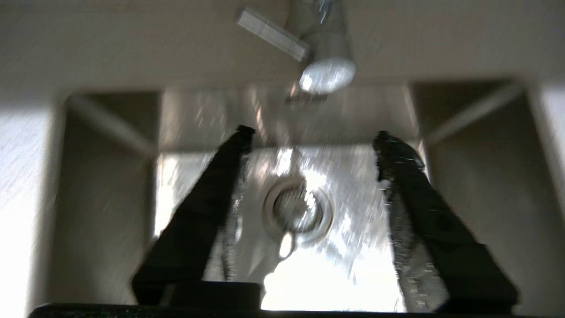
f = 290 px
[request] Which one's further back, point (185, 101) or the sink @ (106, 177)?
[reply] The sink @ (106, 177).
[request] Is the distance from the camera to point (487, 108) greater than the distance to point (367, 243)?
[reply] Nope.
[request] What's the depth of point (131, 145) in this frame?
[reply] Roughly 39.3 cm.
